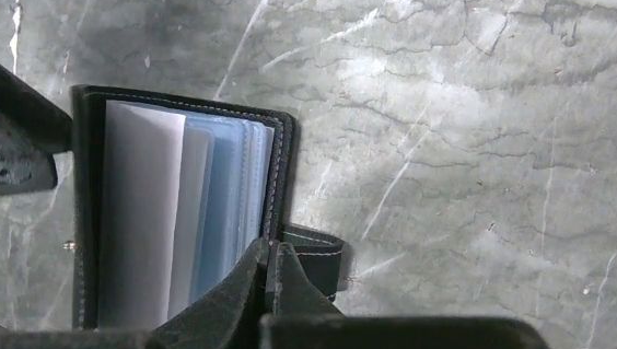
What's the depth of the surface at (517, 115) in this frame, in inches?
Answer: 5.6
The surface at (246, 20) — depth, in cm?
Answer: 17.6
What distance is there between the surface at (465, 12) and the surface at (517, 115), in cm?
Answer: 3.5
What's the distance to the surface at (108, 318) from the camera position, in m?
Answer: 0.196
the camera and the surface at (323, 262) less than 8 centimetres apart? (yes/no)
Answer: no
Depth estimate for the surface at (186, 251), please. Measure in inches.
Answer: 7.3
